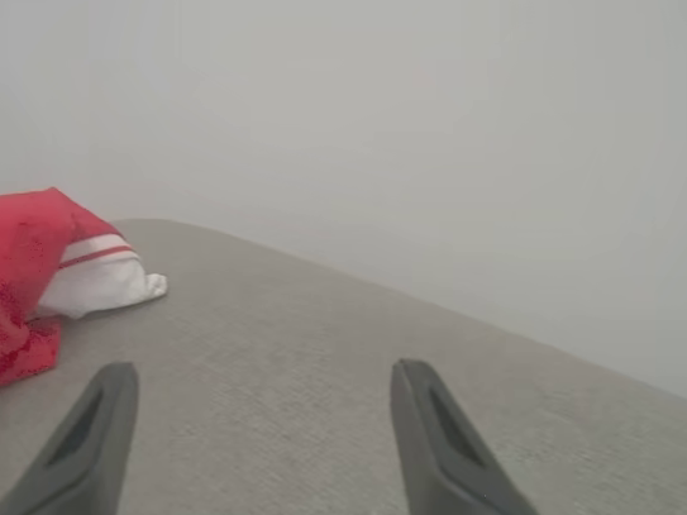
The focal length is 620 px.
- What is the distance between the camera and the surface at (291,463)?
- 275 millimetres
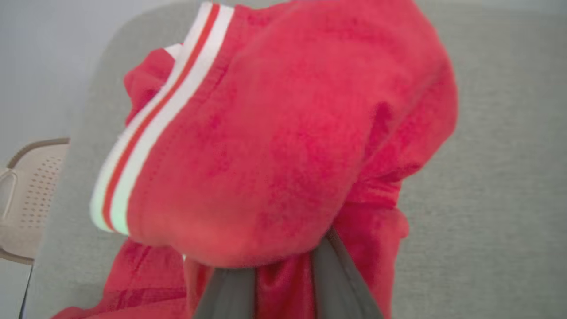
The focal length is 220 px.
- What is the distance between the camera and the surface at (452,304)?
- 139 millimetres
